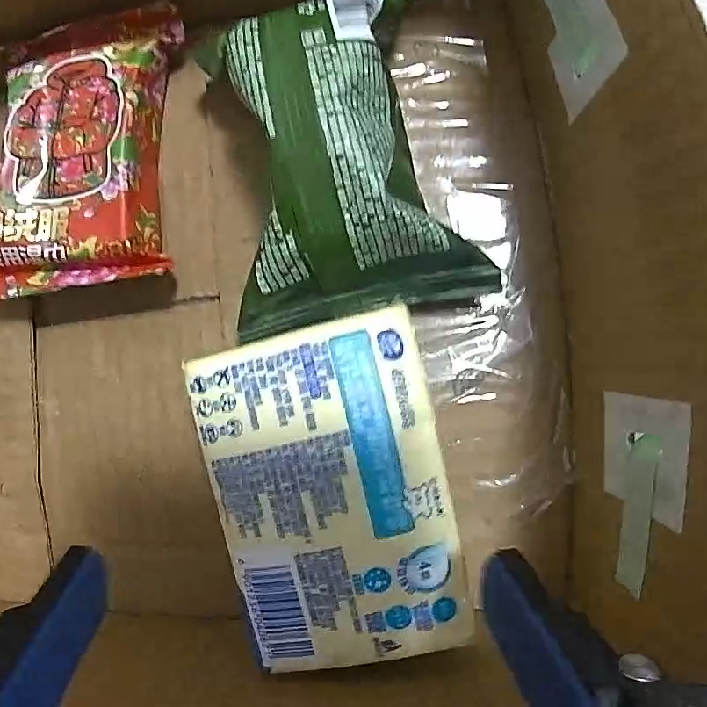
Q1. Would the open cardboard box @ (639,181) appear on the left or right if this photo were shown mirrored?
A1. left

Q2. Which is horizontally closer to the right edge of the image, the yellow tissue pack or the red snack packet @ (82,163)?
A2. the yellow tissue pack

Q3. Compared with the green packet @ (341,163), which side edge of the frame is the red snack packet @ (82,163) closer to, right or left?
A3. left

Q4. After rotating the image 180 degrees, would the green packet @ (341,163) be shown higher than the yellow tissue pack?
A4. no

Q5. In a coordinate system for this image where y increases upward, would the green packet @ (341,163) get a lower y value than the yellow tissue pack?
A5. no

Q6. Looking at this photo directly, which side of the picture is the open cardboard box @ (639,181) on, right or left?
A6. right

